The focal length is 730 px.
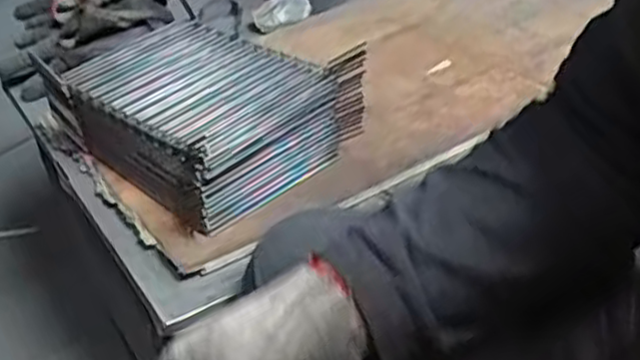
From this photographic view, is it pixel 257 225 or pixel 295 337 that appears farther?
pixel 257 225

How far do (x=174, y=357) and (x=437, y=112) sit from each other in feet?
1.773

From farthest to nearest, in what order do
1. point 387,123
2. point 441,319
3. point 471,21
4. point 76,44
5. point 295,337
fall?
point 471,21, point 76,44, point 387,123, point 441,319, point 295,337

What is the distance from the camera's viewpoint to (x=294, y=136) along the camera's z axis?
746 millimetres

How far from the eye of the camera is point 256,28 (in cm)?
108.8

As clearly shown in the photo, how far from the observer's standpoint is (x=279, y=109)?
74.8 cm

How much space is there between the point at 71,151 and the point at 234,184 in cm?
24.7

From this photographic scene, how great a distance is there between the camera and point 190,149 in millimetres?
700

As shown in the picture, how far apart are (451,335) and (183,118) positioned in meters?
0.374

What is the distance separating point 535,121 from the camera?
1.635 ft

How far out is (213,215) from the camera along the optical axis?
0.697m

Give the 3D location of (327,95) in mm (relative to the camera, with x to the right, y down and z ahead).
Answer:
(7, -86, 759)

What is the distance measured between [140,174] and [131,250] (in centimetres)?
7.9

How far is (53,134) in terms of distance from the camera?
0.859m

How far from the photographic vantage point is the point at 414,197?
0.475 meters

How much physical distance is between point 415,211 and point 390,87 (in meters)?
0.468

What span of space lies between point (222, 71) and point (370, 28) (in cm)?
34.5

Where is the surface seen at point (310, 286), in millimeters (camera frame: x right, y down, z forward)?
(-6, 62, 426)

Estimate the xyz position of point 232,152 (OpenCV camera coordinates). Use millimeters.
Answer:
(-84, -27, 700)

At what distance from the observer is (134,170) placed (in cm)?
73.2

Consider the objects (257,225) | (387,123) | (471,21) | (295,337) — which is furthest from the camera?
(471,21)

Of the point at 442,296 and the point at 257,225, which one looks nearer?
the point at 442,296

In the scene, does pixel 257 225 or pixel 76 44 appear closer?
pixel 257 225
